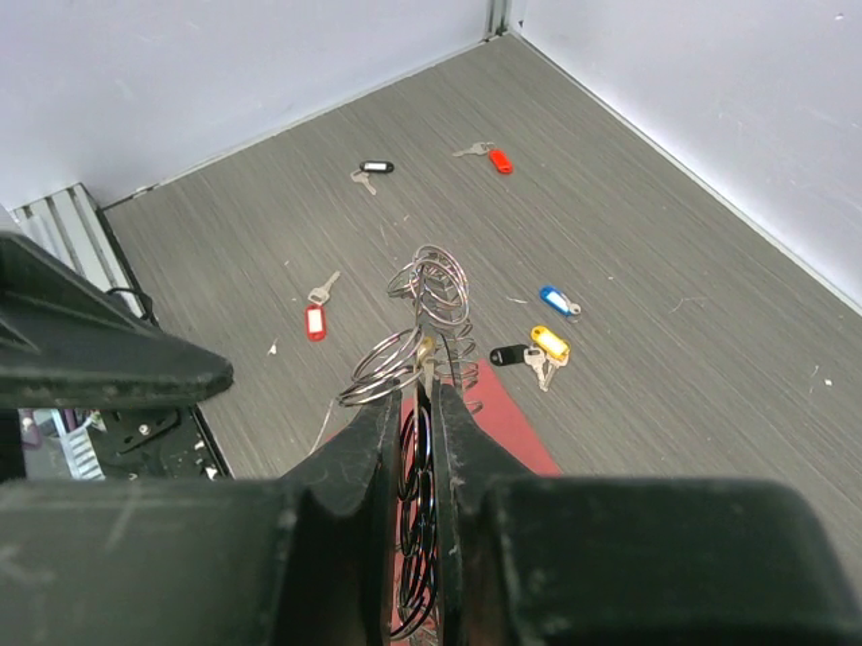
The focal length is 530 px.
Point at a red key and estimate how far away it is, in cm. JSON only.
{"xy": [315, 316], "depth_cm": 62.5}
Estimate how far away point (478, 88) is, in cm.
82.6
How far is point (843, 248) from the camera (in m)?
0.63
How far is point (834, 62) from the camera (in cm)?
54.4
